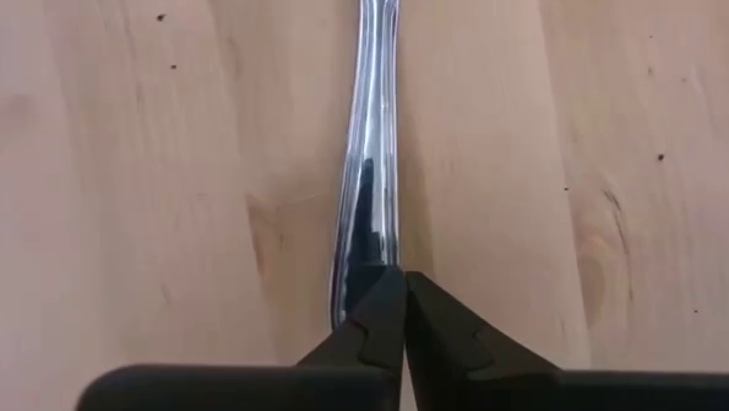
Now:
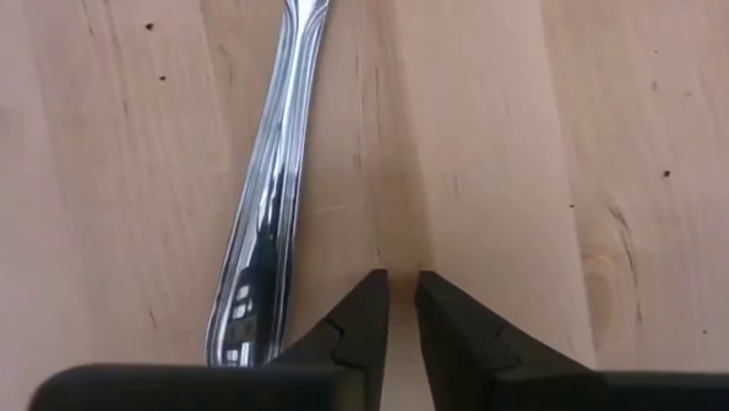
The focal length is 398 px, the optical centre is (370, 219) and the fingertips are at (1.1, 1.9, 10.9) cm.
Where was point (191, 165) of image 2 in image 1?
[201, 148]
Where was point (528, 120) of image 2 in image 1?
[526, 110]
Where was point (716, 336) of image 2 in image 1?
[707, 317]
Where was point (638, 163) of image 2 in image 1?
[632, 148]
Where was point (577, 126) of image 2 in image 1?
[573, 116]
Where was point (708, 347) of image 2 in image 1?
[699, 327]
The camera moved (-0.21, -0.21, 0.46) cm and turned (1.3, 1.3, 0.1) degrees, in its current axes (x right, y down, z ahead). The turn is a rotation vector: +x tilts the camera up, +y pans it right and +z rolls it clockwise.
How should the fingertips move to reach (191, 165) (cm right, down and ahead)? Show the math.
Same point in image 1: (201, 148)
Lens distortion: small
With the camera's turn undone = (201, 148) rotated by (-1.3, -1.3, -0.1) degrees = (191, 157)
Parallax in y = 157 - 165 = -8 px, too small to triangulate
Estimated depth ≈ 9.5 cm
Right of the camera = (x - centre x) * depth / focal length = (191 - 370) * 9.5 / 398 = -4.3 cm
Down from the camera = (y - centre y) * depth / focal length = (165 - 219) * 9.5 / 398 = -1.3 cm
From the fingertips = (right, down, depth) - fingertips = (-4.3, -1.3, 9.5) - (1.1, 1.9, 10.9) = (-5.4, -3.2, -1.4) cm
If I closed now, would that point be between the fingertips? no
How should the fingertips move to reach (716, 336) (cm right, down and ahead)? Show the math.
Same point in image 1: (707, 317)
Lens distortion: small
With the camera's turn undone = (707, 317) rotated by (-1.3, -1.3, -0.1) degrees = (694, 324)
Parallax in x = 694 - 716 = -22 px
Pixels from centre = 694 - 370 = 324 px
Depth = (focal length * move right - pixels from centre * move ahead) / parallax = (398 * (-0.21) - 324 * 0.46) / (-22) = (-83.58 - 149.04) / (-22) = -232.62 / (-22) = 10.6 cm
Right of the camera = (x - centre x) * depth / focal length = (716 - 370) * 10.6 / 398 = 9.2 cm
Down from the camera = (y - centre y) * depth / focal length = (336 - 219) * 10.6 / 398 = 3.1 cm
From the fingertips = (right, down, depth) - fingertips = (9.2, 3.1, 10.6) - (1.1, 1.9, 10.9) = (8.1, 1.2, -0.3) cm
If I closed now, would that point be between the fingertips? no
